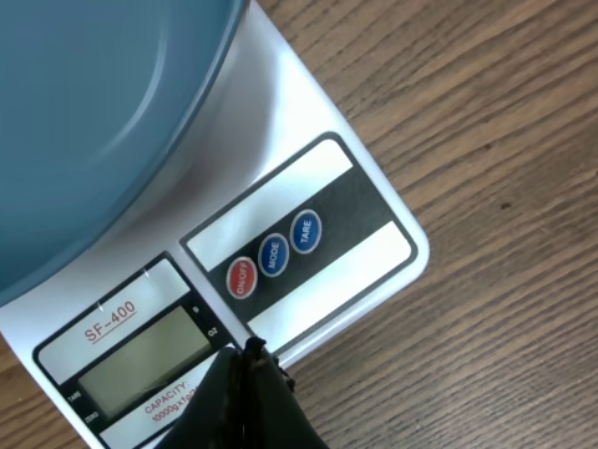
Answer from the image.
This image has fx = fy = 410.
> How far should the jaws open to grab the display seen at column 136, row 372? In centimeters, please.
Somewhere near 2.2 cm.
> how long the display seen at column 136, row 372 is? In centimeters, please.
I'd say 5.0 cm.
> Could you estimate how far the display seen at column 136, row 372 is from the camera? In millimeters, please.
Close to 154 mm.
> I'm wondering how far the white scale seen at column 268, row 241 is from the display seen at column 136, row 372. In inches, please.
The distance is about 2.8 in.
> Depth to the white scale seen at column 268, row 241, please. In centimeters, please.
It's about 14.6 cm away.
